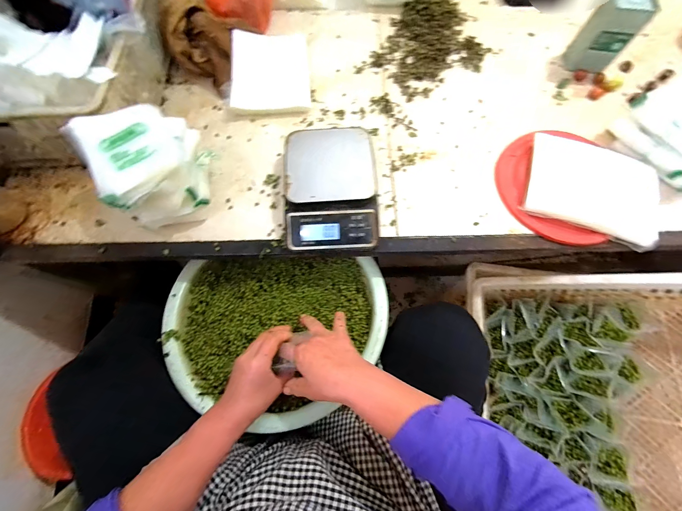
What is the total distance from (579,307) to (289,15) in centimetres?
88.6

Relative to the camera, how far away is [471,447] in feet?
0.872

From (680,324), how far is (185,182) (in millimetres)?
916

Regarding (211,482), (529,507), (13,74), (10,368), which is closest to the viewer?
(529,507)

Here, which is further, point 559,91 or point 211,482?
point 559,91

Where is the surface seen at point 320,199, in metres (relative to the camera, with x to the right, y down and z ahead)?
(-0.032, -0.088, 0.448)

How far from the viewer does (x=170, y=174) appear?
40.8 centimetres

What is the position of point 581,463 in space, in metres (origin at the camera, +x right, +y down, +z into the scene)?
(0.411, 0.355, 0.489)

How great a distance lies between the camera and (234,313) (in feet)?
1.709

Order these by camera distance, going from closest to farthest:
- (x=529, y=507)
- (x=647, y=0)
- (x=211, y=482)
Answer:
(x=529, y=507)
(x=211, y=482)
(x=647, y=0)

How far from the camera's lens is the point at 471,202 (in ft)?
1.650

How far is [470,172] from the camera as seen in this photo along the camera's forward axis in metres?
0.528

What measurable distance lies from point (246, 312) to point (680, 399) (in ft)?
2.587

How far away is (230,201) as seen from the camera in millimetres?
509

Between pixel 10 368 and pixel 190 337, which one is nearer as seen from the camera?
pixel 190 337

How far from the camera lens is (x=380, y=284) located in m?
0.519

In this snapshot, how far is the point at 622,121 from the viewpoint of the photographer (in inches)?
20.64

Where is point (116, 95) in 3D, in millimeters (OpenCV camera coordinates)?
(-363, -259, 462)

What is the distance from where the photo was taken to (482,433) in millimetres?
275

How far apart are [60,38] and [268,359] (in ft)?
1.993

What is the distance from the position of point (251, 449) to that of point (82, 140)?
508 millimetres

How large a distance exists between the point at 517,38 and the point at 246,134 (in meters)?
0.649

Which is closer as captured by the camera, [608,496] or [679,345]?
[608,496]
